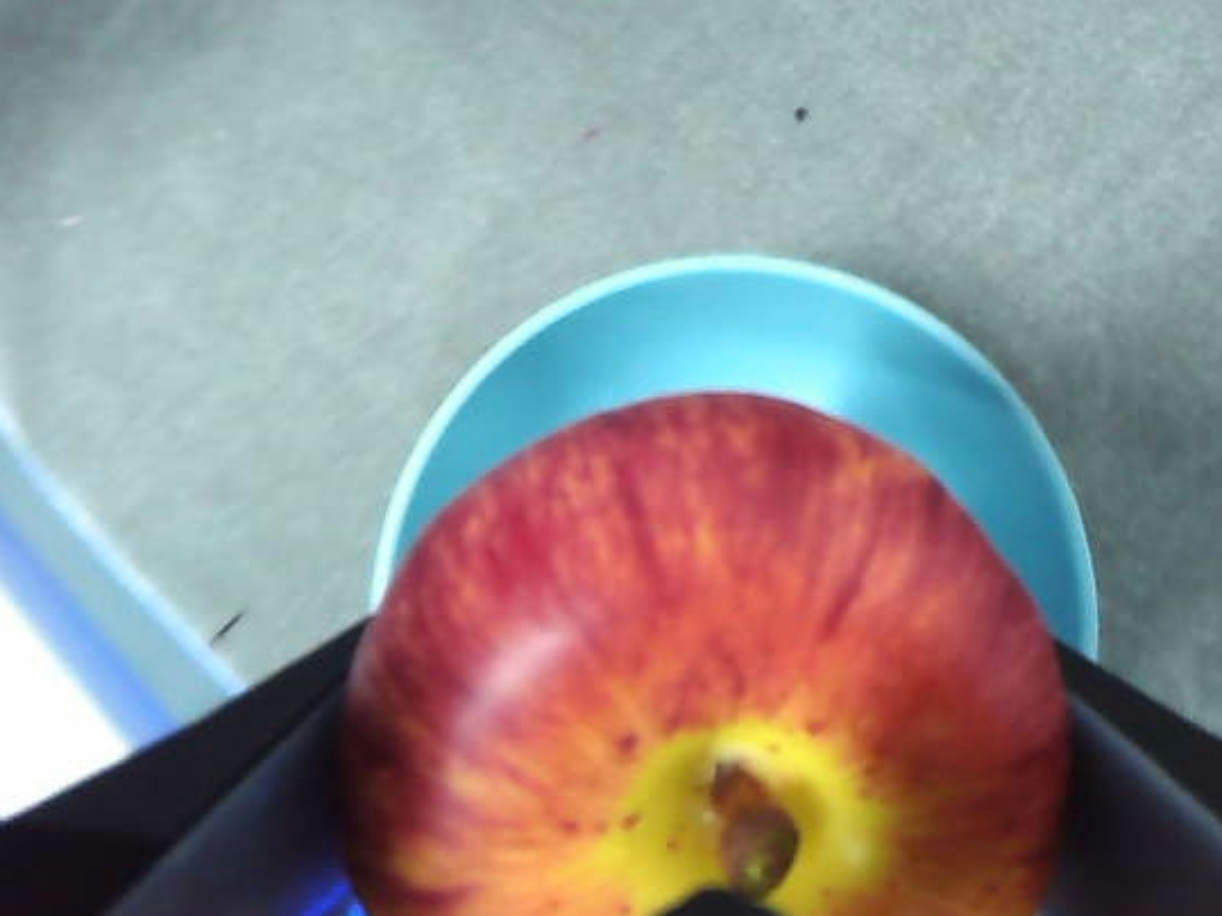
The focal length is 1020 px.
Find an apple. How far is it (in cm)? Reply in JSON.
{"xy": [708, 683], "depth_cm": 8.2}
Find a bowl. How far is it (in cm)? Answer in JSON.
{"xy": [731, 332], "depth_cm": 19.1}
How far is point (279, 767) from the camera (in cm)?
9.1
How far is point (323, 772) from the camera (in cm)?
9.8
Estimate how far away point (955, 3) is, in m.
0.233
